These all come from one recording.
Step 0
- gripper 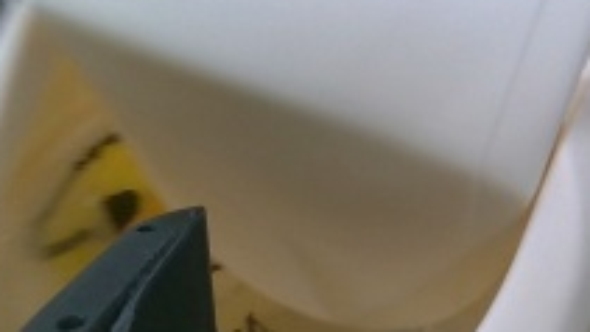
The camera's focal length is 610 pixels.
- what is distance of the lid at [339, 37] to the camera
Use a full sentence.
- The lid at [339, 37] sits 8.3 centimeters from the camera.
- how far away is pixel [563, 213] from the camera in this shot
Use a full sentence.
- In camera coordinates, pixel [563, 213] has a depth of 7.9 centimeters.
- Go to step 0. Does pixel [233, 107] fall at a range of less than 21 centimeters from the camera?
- yes
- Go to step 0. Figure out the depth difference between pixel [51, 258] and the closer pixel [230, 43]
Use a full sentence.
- The distance from the camera to pixel [51, 258] exceeds that to pixel [230, 43] by 4.1 centimeters.
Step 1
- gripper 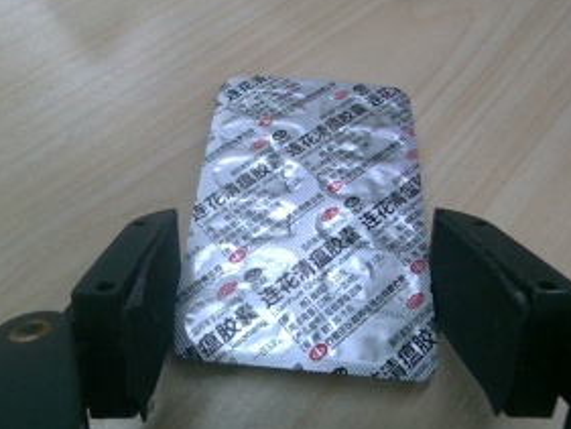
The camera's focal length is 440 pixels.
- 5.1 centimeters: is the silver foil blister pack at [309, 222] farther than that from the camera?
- yes
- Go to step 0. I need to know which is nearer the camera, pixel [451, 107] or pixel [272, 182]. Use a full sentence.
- Depth-wise, of pixel [451, 107] and pixel [272, 182], the nearer is pixel [451, 107].
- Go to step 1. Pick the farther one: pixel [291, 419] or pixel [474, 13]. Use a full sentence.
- Between pixel [291, 419] and pixel [474, 13], the one lying at greater depth is pixel [474, 13].
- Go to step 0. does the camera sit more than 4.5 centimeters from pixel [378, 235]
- yes
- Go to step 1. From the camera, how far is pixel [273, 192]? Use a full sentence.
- The distance from the camera to pixel [273, 192] is 9.8 centimeters.
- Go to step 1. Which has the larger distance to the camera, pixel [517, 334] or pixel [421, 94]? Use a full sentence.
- For pixel [517, 334] versus pixel [421, 94], the deeper object is pixel [421, 94].
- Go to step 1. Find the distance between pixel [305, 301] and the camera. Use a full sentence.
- Measured from the camera, pixel [305, 301] is 8.7 centimeters away.
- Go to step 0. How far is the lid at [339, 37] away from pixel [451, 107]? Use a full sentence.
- The distance of the lid at [339, 37] from pixel [451, 107] is about 1.8 centimeters.
